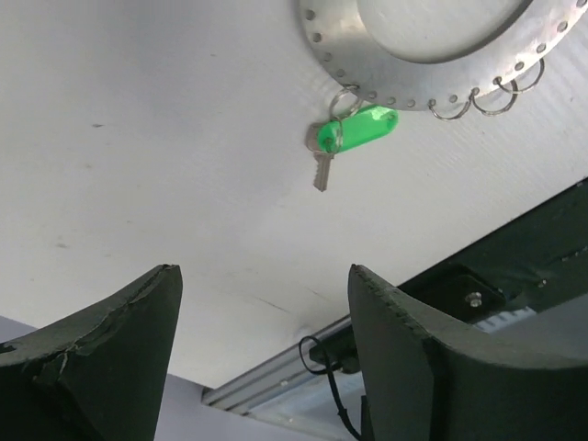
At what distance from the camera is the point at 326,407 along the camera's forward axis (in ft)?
1.849

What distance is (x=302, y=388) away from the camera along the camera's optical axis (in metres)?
0.516

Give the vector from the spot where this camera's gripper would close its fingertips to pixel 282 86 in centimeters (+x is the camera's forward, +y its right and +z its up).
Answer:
(7.6, 0.5, 9.5)

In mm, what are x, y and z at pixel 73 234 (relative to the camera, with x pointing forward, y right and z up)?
(313, -180, -12)

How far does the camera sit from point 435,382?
73mm

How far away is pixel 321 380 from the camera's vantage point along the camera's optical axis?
495 millimetres

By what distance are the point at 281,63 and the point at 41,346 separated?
0.610ft

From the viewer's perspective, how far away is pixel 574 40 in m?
0.210

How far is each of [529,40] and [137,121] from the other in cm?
22.0

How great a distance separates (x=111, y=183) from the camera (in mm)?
274

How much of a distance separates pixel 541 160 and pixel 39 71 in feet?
1.009

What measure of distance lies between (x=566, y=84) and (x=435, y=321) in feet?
0.665

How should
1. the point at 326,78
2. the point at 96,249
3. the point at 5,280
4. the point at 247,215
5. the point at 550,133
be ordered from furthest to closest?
the point at 5,280
the point at 96,249
the point at 247,215
the point at 550,133
the point at 326,78

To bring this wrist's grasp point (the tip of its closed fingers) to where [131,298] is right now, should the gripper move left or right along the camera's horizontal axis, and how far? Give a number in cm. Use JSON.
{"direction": "left", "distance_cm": 3.1}

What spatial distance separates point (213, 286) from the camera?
36.5 centimetres

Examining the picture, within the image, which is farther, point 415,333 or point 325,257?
point 325,257

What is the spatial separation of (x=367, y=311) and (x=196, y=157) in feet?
0.577

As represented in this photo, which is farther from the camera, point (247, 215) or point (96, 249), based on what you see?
point (96, 249)

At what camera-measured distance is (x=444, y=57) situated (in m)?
0.216

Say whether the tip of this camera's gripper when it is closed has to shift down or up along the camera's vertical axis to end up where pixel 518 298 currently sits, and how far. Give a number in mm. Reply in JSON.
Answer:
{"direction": "down", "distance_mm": 52}

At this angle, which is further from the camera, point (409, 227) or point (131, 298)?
point (409, 227)

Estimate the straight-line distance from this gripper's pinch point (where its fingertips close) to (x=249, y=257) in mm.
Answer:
189

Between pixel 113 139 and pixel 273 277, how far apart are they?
0.579 feet

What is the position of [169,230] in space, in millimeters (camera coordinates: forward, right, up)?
(310, -99, -8)

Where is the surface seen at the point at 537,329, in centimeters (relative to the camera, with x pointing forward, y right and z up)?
(42.8, 25.3, -11.3)

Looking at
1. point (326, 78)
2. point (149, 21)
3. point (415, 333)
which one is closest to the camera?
point (415, 333)

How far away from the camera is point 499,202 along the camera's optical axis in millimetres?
290
